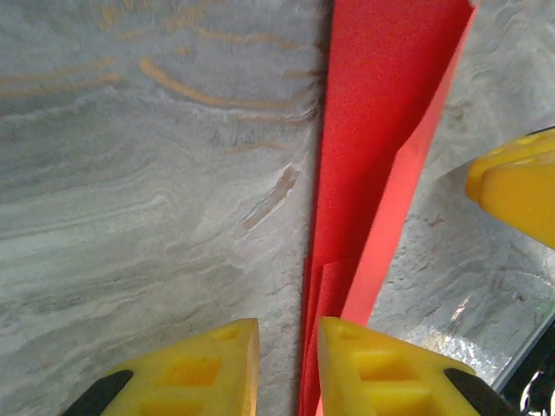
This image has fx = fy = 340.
What is the Euclidean distance from the gripper fingertips to the red paper at (395,49)? No need to be exact. Reply in plain English. The red paper at (395,49) lies roughly 4 inches from the fingertips.
